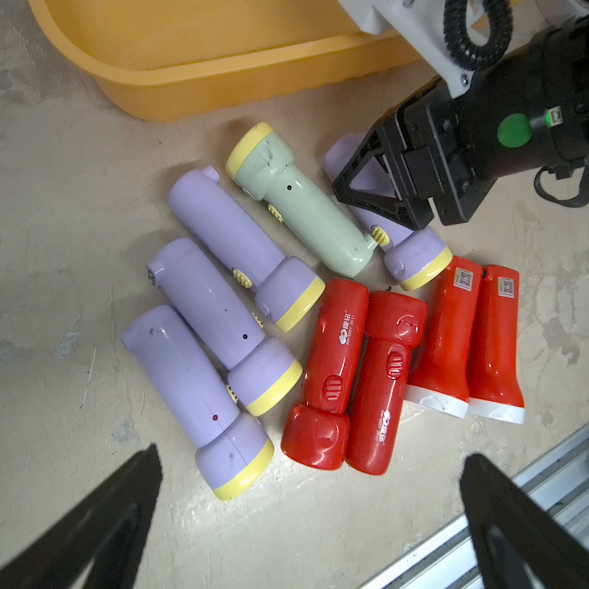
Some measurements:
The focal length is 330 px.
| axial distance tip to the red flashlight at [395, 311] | 0.14 m |
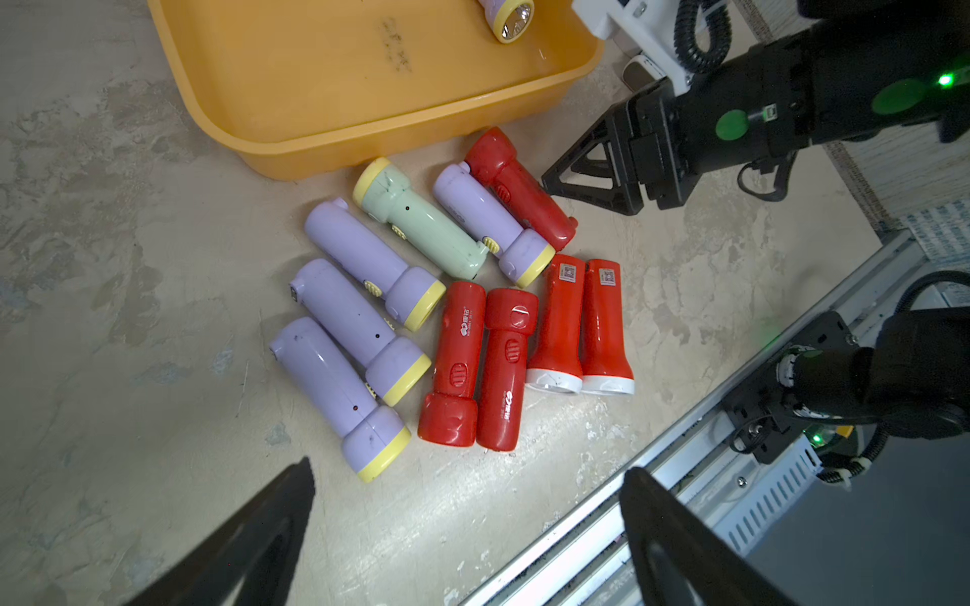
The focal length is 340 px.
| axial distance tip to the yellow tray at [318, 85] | 0.31 m |
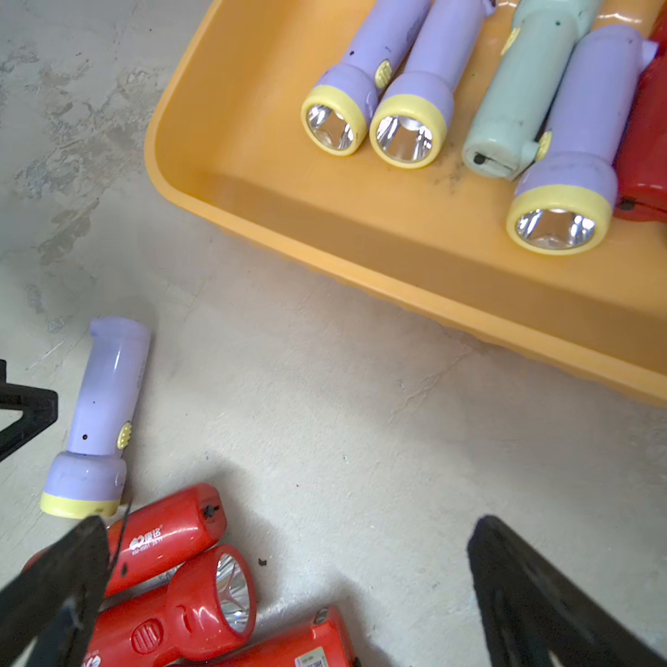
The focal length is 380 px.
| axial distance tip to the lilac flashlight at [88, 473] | 0.11 m |
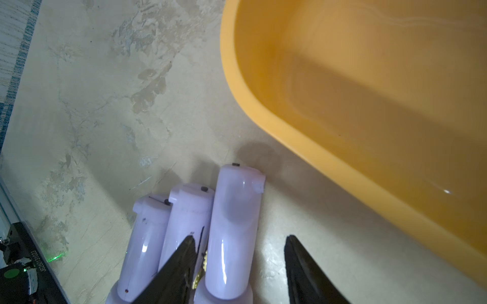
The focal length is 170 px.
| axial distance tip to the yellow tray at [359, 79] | 0.07 m |
